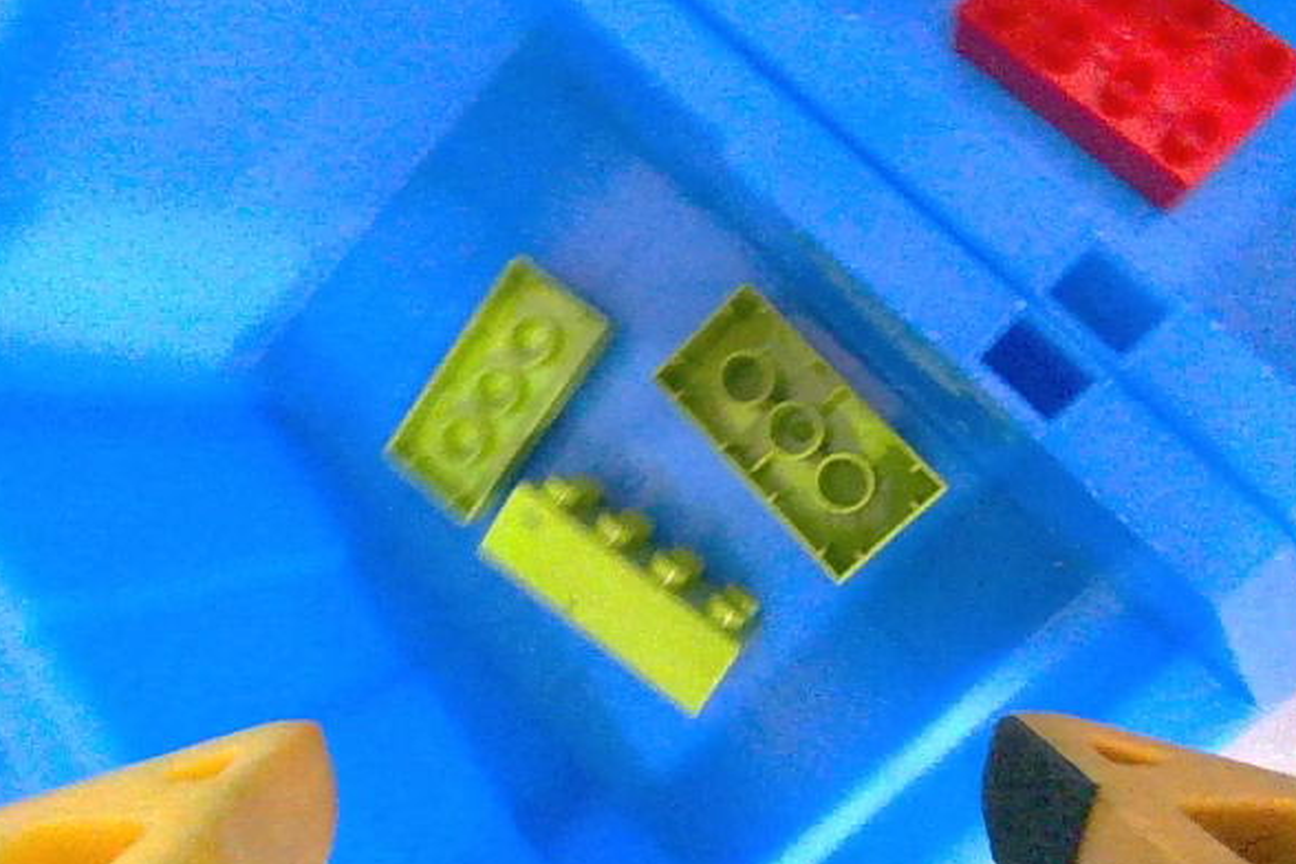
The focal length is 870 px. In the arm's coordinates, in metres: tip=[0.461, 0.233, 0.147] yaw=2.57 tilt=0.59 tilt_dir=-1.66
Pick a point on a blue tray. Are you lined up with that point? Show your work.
Blue tray: at (197, 197)
Spot straight below the gripper: (813, 608)
Gap right in the image ~ -0.132 m
Gap up in the image ~ 0.100 m
Image right, in the arm's axes = (cos(yaw), sin(yaw)) = (cos(2.57), sin(2.57)) = (-0.841, 0.541)
Image up, in the arm's axes = (-sin(yaw), cos(yaw)) = (-0.541, -0.841)
Move = gap right * image right + gap up * image up = -0.132 * (-0.841, 0.541) + 0.100 * (-0.541, -0.841) = (0.057, -0.156) m
Target = tip + move = (0.461, 0.233) + (0.057, -0.156) = (0.518, 0.077) m
Length of the move = sqrt(0.057**2 + (-0.156)**2) = 0.166 m
Lined up (within 0.02 m)? 0.166 >= 0.02, so no
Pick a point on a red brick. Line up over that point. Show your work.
Red brick: at (1131, 45)
Spot straight below the gripper: (813, 608)
Gap right in the image ~ 0.072 m
Gap up in the image ~ 0.120 m
Image right, in the arm's axes = (cos(yaw), sin(yaw)) = (cos(2.57), sin(2.57)) = (-0.841, 0.541)
Image up, in the arm's axes = (-sin(yaw), cos(yaw)) = (-0.541, -0.841)
Move = gap right * image right + gap up * image up = 0.072 * (-0.841, 0.541) + 0.120 * (-0.541, -0.841) = (-0.125, -0.062) m
Target = tip + move = (0.461, 0.233) + (-0.125, -0.062) = (0.336, 0.171) m
Length of the move = sqrt((-0.125)**2 + (-0.062)**2) = 0.140 m
Lined up already (within 0.02 m)? 0.140 >= 0.02, so no
